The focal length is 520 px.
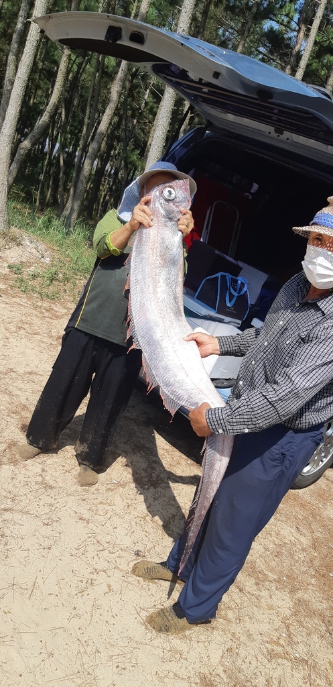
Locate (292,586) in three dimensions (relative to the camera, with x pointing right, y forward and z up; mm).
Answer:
(803, 3295, -1543)

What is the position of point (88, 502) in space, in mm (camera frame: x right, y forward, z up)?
(-488, 3219, -986)

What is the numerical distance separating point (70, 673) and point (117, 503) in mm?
1223

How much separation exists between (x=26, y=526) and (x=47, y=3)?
8125 millimetres

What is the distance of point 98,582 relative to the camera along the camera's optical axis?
267 cm

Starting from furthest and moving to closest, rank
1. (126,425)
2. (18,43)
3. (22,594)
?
(18,43) → (126,425) → (22,594)

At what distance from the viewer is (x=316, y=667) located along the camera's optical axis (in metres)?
2.71

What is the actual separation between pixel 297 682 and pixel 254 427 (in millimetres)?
1457

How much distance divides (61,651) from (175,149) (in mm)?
3643

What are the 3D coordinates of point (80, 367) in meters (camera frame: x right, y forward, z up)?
(-0.53, 3.19, -0.15)

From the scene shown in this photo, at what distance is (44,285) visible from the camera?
6746 millimetres

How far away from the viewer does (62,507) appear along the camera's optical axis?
3072mm

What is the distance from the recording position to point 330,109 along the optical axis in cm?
230

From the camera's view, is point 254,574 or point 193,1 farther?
point 193,1

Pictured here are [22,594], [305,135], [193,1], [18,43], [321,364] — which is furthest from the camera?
[18,43]

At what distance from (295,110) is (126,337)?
1.50 meters

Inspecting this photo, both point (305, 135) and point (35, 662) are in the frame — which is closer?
point (35, 662)

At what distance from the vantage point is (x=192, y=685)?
2.34 meters

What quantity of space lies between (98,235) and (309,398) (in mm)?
1554

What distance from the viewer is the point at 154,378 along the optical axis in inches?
99.1

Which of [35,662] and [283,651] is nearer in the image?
[35,662]

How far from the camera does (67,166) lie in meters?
21.5

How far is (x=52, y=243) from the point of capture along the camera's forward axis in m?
8.37
